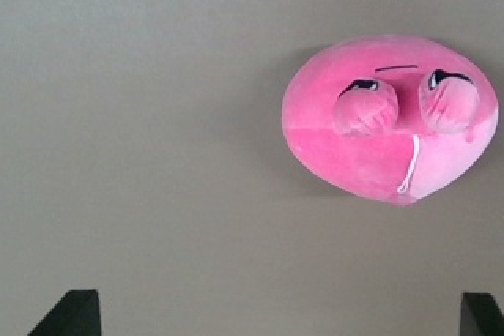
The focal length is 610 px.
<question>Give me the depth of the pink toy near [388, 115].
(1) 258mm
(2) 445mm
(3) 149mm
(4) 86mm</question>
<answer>2</answer>
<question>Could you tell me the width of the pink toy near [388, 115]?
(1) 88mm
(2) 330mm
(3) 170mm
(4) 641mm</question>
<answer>3</answer>
